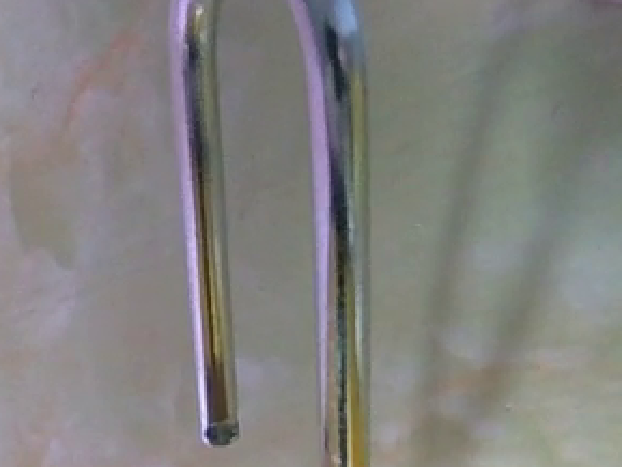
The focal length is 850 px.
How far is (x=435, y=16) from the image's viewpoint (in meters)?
0.105

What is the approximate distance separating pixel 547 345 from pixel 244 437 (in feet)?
0.143

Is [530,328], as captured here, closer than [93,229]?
Yes

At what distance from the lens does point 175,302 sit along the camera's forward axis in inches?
4.82

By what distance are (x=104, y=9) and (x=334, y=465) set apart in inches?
3.29

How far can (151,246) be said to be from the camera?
0.124m

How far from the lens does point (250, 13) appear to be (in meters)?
0.116

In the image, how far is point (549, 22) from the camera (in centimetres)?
9.9

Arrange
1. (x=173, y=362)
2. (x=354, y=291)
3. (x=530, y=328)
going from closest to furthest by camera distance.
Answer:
(x=354, y=291), (x=530, y=328), (x=173, y=362)

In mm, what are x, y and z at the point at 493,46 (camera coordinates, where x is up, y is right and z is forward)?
(22, 21, 102)

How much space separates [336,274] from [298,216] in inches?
1.80

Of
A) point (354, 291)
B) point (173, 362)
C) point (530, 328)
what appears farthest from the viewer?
point (173, 362)

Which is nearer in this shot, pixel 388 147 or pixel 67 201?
pixel 388 147

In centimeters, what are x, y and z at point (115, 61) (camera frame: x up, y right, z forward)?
(2.6, -3.0, 12.7)

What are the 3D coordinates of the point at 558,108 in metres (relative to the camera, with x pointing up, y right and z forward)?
(0.014, 0.028, 0.099)

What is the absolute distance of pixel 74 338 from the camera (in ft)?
0.429

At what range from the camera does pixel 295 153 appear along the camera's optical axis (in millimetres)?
114

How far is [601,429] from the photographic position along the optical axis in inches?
3.82

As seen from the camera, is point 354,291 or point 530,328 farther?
point 530,328

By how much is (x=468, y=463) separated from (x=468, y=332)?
1.6cm

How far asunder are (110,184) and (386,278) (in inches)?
1.82

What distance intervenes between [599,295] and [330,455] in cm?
4.0

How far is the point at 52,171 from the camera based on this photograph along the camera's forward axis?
0.434ft
